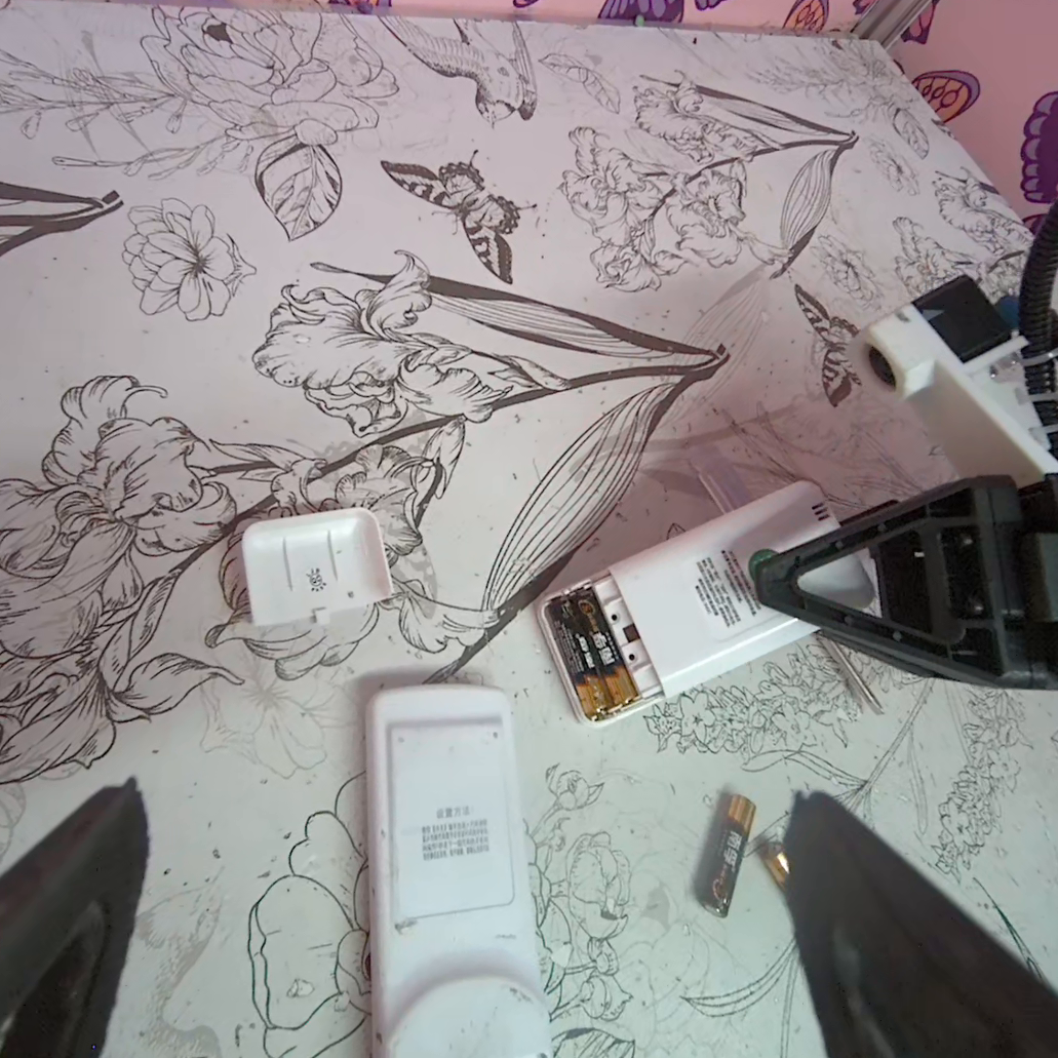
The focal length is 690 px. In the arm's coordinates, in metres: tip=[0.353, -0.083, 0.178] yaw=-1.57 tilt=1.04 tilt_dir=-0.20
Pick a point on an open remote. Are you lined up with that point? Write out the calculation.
Open remote: at (677, 610)
Going straight down, the gripper lands at: (291, 870)
Error right in the image ≈ 0.147 m
Error up in the image ≈ 0.088 m
Image right, in the arm's axes = (cos(yaw), sin(yaw)) = (cos(-1.57), sin(-1.57)) = (0.001, -1.000)
Image up, in the arm's axes = (-sin(yaw), cos(yaw)) = (1.000, 0.001)
Move = error right × image right + error up × image up = 0.147 × (0.001, -1.000) + 0.088 × (1.000, 0.001) = (0.088, -0.147) m
Target = tip + move = (0.353, -0.083) + (0.088, -0.147) = (0.441, -0.230) m
Length of the move = √(0.088² + (-0.147)²) = 0.171 m
Lined up (within 0.02 m)? 0.171 ≥ 0.02, so no
